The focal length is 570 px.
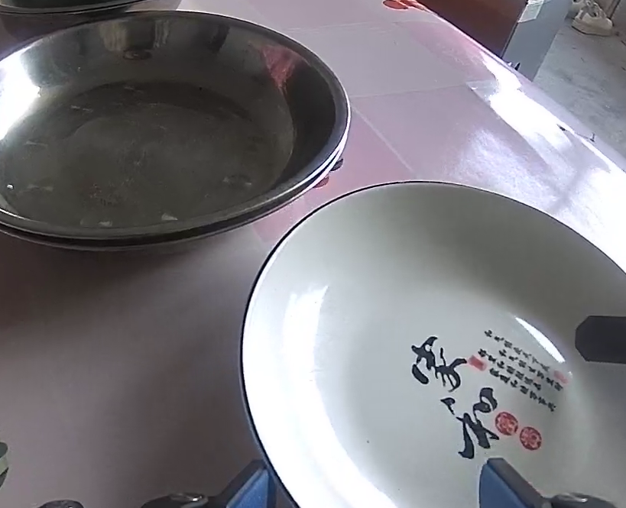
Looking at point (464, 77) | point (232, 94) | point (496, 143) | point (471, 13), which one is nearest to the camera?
point (232, 94)

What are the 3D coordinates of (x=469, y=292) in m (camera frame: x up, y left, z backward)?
(-0.015, -0.064, -0.228)

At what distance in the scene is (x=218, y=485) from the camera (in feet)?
0.582

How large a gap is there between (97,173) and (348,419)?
0.568ft

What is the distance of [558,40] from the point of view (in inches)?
76.08

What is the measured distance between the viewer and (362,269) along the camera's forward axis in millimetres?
217

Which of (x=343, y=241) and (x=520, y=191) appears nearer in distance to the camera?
(x=343, y=241)

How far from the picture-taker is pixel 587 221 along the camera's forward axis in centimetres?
31.4

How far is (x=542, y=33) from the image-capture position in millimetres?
1081

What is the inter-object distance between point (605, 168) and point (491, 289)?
0.203m

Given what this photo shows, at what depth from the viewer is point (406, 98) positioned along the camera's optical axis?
364mm

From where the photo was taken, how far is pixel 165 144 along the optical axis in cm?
28.6

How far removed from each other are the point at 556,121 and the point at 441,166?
0.135 m

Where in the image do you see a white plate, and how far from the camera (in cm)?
[374,314], 21.1 cm

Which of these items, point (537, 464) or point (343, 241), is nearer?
point (537, 464)

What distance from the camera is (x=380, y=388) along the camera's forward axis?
0.192 metres

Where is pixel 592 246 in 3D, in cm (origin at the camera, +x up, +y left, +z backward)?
(0.6, -11.7, -22.2)

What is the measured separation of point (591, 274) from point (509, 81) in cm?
24.9
